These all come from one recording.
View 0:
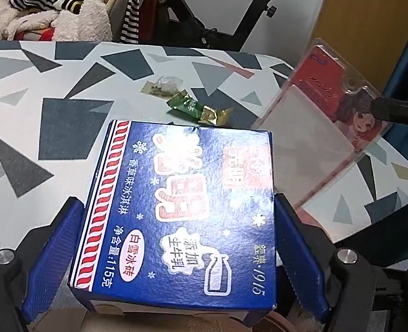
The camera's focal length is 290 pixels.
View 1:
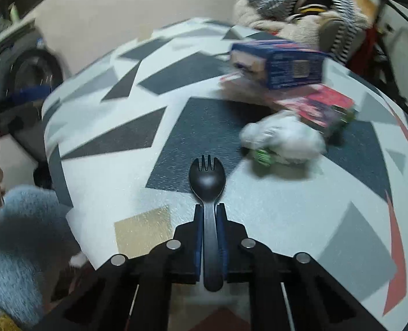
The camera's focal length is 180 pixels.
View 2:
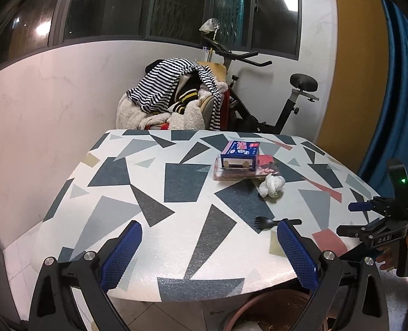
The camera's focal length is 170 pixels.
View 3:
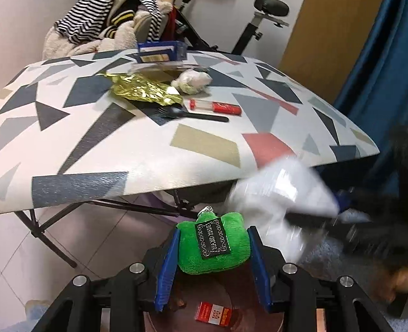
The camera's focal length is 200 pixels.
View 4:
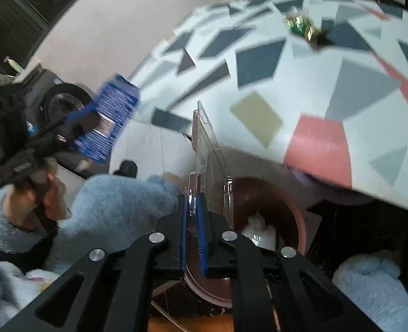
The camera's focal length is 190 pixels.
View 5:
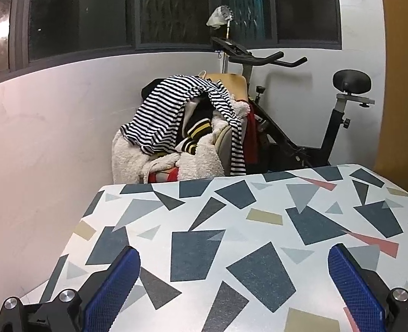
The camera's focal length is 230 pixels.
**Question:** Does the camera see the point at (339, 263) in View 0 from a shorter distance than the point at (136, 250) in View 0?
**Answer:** Yes.

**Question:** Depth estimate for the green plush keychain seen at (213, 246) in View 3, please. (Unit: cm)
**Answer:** Approximately 10.4 centimeters.

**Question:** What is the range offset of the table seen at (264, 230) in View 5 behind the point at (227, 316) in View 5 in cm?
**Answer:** Approximately 18.4 centimeters.

